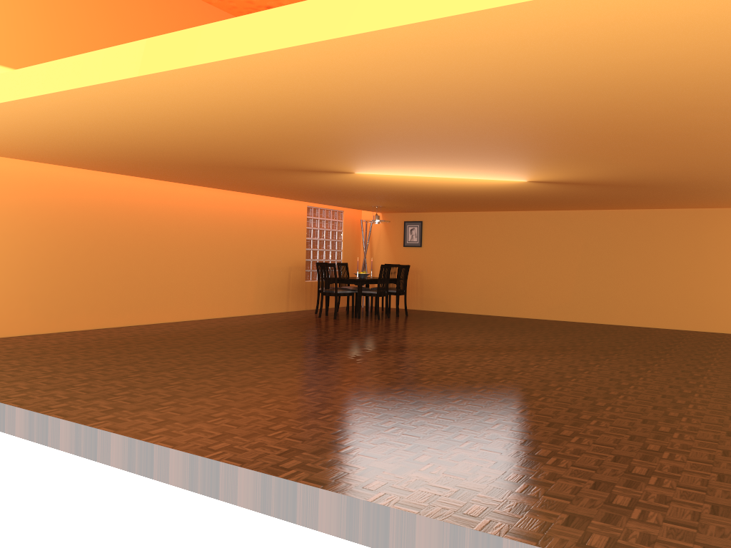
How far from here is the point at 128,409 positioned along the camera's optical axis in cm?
355

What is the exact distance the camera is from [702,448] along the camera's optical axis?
3.12 meters

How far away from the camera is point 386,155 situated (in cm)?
505

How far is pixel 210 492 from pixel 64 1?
19.7 ft

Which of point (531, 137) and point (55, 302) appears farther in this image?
point (55, 302)

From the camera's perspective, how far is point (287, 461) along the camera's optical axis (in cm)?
274

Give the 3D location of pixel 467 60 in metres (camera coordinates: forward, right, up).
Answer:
(2.60, 0.42, 0.88)

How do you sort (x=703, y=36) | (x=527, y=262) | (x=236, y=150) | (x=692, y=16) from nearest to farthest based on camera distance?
(x=692, y=16) → (x=703, y=36) → (x=236, y=150) → (x=527, y=262)

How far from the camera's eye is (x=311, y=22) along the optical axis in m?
2.44

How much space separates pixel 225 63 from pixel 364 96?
77cm

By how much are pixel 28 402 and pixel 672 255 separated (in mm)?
8341

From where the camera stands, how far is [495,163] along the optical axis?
5326mm

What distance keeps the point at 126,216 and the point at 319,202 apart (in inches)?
120

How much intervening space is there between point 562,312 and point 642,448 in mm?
6964

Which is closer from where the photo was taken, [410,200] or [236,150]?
[236,150]

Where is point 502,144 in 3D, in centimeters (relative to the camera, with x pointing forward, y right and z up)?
(444, 96, 91)

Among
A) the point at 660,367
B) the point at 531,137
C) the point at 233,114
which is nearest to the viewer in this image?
the point at 233,114

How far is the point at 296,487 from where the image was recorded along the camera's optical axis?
2.49 metres

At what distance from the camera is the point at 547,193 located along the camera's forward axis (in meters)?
7.43

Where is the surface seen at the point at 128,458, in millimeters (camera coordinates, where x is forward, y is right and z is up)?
(3032, -1133, -884)

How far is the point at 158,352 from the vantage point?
5587 millimetres

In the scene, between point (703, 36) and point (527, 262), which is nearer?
point (703, 36)

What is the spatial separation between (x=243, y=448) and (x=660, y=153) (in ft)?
11.9
